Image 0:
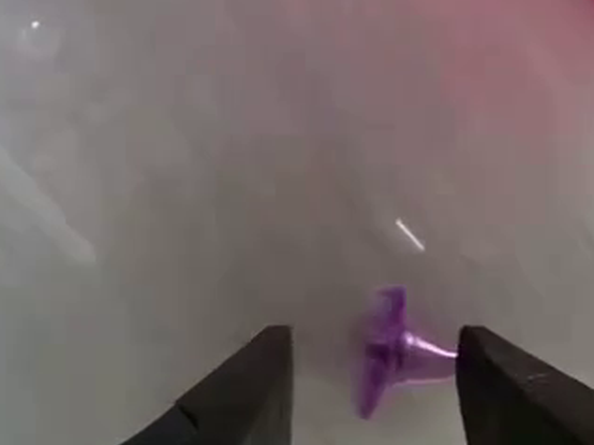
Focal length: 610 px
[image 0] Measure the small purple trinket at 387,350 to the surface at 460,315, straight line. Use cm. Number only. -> 1.5
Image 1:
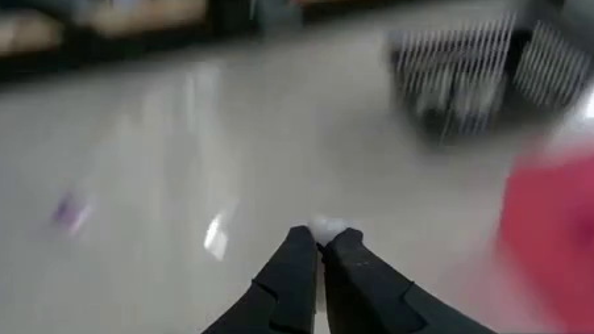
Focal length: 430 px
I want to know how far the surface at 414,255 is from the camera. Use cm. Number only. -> 30.5
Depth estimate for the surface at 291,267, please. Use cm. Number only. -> 8.1
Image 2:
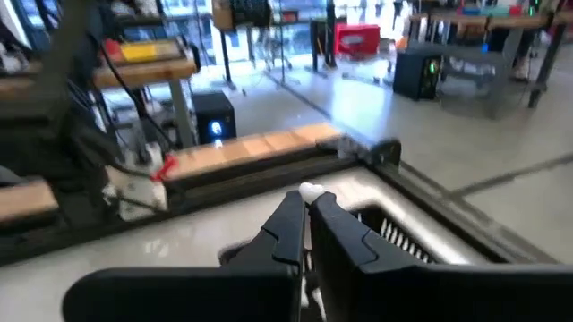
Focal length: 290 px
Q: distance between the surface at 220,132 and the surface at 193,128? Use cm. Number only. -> 15.9
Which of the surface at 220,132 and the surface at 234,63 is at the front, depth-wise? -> surface at 220,132
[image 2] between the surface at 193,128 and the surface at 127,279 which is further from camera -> surface at 193,128
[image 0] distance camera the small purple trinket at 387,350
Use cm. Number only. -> 10.9
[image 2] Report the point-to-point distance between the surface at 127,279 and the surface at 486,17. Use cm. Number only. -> 309.3
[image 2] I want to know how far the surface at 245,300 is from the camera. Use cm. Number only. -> 3.4
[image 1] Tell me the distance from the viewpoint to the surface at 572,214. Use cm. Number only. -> 31.7
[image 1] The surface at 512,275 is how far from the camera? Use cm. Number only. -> 29.0
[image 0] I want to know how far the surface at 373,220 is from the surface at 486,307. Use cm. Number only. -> 2.6
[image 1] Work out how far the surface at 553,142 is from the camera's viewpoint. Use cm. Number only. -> 37.0
